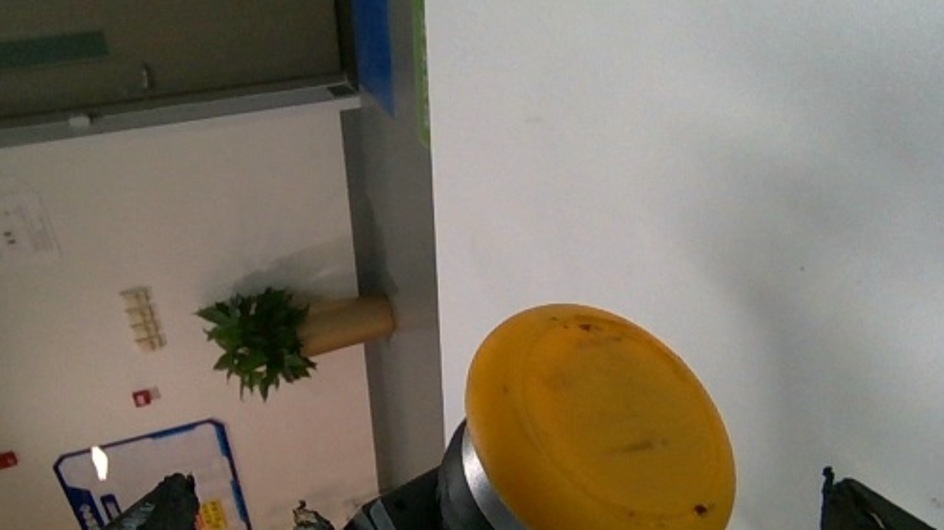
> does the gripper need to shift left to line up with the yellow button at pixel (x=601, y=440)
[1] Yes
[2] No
2
